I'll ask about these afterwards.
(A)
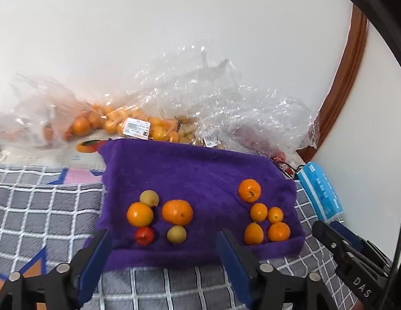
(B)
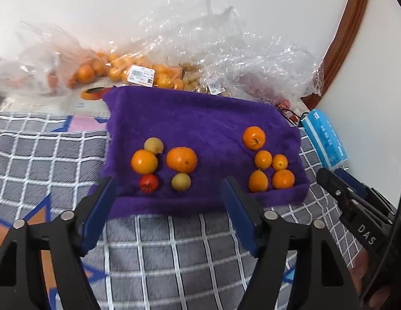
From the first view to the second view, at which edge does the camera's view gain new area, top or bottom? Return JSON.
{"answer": "bottom"}
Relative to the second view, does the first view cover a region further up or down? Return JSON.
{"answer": "up"}
